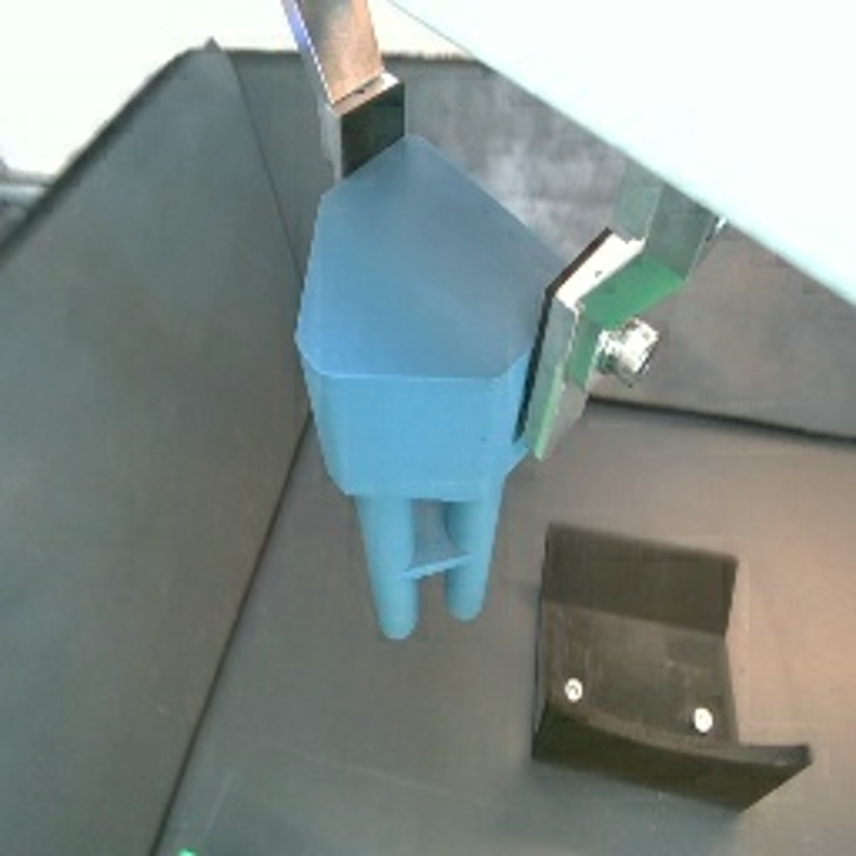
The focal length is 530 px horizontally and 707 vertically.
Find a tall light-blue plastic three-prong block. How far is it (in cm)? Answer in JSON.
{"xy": [419, 312], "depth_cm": 14.1}
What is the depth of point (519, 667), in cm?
34.3
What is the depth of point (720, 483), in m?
0.403
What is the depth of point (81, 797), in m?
0.278
